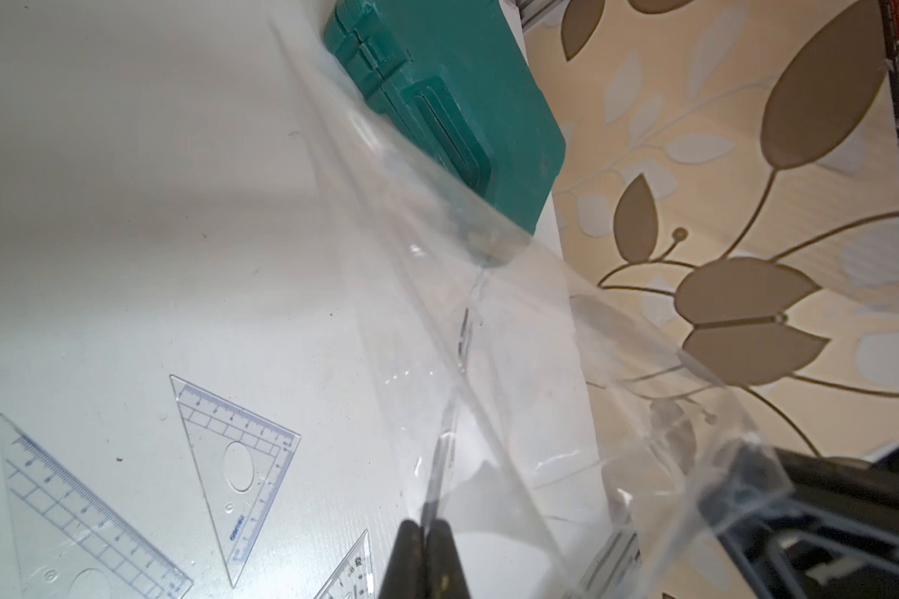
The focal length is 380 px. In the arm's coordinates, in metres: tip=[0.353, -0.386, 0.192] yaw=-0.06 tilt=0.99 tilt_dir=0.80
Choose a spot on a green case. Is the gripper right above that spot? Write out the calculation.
Green case: pixel (428, 52)
Spot straight below the gripper: (213, 471)
Gap right in the image: about 0.097 m
Gap up in the image: about 0.284 m
Image right, in the arm's axes = (cos(yaw), sin(yaw)) = (cos(-0.06), sin(-0.06)) = (0.998, -0.060)
Image up, in the arm's axes = (-sin(yaw), cos(yaw)) = (0.060, 0.998)
Move = gap right * image right + gap up * image up = 0.097 * (0.998, -0.060) + 0.284 * (0.060, 0.998) = (0.114, 0.278) m
New position = tip + move = (0.353, -0.386) + (0.114, 0.278) = (0.467, -0.108) m
Length of the move = sqrt(0.114^2 + 0.278^2) = 0.300 m
Lined up (within 0.02 m)? 0.300 >= 0.02, so no
